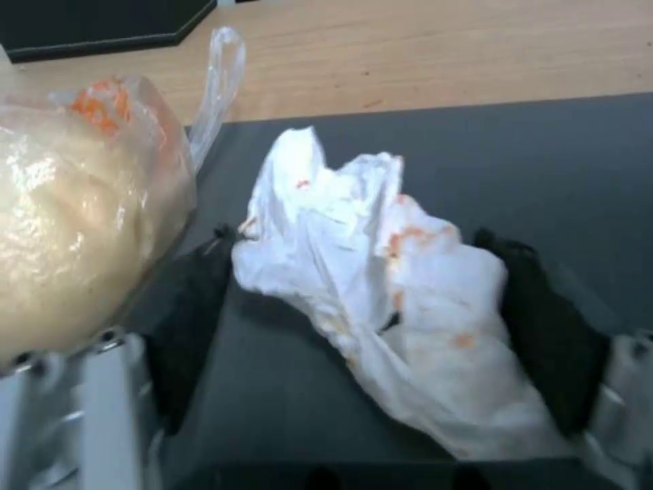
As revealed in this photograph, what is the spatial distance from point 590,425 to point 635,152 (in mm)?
133

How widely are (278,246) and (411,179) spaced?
0.077m

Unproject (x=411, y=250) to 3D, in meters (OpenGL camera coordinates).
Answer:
(0.028, -0.001, -0.112)

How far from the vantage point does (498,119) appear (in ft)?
0.622

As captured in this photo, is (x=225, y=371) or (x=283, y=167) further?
(x=283, y=167)

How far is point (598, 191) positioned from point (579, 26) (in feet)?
0.611

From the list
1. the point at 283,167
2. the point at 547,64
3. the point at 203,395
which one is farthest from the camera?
the point at 547,64

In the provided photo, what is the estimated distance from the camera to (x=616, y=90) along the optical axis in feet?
0.655

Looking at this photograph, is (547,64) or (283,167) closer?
(283,167)

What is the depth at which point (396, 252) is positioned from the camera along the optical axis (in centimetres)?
11.3

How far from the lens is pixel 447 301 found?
0.327ft

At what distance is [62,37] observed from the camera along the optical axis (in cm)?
34.9

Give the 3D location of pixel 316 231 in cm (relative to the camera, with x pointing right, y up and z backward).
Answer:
(-0.4, 0.4, -12.4)

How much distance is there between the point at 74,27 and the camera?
342 millimetres

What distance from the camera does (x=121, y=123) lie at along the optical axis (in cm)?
14.0

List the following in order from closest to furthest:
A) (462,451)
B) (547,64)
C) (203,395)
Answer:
(462,451), (203,395), (547,64)

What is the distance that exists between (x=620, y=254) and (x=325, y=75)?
202 millimetres

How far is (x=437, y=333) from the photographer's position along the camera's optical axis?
0.096 m

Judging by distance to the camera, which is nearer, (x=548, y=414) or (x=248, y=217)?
(x=548, y=414)

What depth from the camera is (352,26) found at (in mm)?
322

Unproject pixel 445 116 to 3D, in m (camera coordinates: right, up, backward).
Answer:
(0.070, 0.058, -0.197)

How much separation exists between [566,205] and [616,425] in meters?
0.092

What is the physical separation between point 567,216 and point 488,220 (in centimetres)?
3.2
